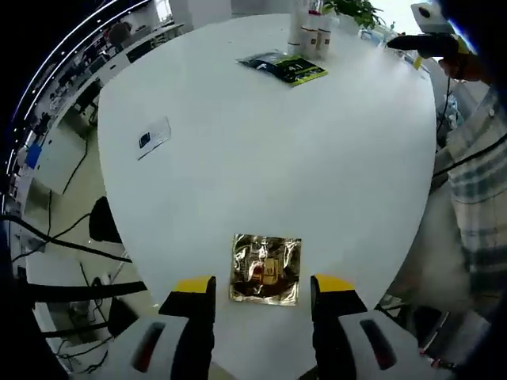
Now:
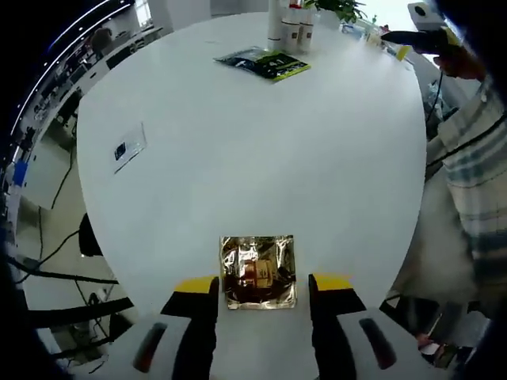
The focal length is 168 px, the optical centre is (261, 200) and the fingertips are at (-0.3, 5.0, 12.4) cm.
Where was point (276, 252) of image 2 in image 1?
[284, 252]
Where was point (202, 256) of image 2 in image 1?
[213, 250]
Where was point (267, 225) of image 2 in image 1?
[278, 226]
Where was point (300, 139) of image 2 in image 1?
[314, 143]
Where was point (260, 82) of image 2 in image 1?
[279, 86]
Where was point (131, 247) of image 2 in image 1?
[149, 234]
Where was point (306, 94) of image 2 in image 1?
[323, 99]
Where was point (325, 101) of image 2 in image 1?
[340, 107]
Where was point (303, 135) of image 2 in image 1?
[317, 139]
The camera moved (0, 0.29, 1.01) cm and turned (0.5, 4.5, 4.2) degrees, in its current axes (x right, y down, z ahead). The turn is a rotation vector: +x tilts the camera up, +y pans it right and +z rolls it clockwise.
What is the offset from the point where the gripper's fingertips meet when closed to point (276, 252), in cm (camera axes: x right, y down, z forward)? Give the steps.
Same point in image 1: (284, 252)
Lens distortion: small
With the camera's turn undone = (284, 252) rotated by (-0.5, -4.5, -4.2) degrees = (274, 252)
Shift in x = 274 - 276 = -2 px, too small to triangulate
Depth ≈ 13.3 cm
Right of the camera ≈ 1.3 cm
Down from the camera ≈ 4.3 cm
Offset = (right, down, depth) - fingertips = (1.3, 4.3, 13.3) - (-0.3, 5.0, 12.4) = (1.6, -0.7, 0.9) cm
If I closed now, would that point be between the fingertips? maybe
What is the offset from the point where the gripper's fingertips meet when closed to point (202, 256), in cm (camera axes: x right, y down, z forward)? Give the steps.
Same point in image 1: (213, 250)
Lens distortion: small
With the camera's turn undone = (213, 250) rotated by (-0.5, -4.5, -4.2) degrees = (202, 257)
Shift in y = 257 - 256 = 1 px, too small to triangulate
Depth ≈ 13.1 cm
Right of the camera ≈ -5.0 cm
Down from the camera ≈ 4.7 cm
Offset = (right, down, depth) - fingertips = (-5.0, 4.7, 13.1) - (-0.3, 5.0, 12.4) = (-4.7, -0.3, 0.7) cm
If I closed now, would that point be between the fingertips? maybe
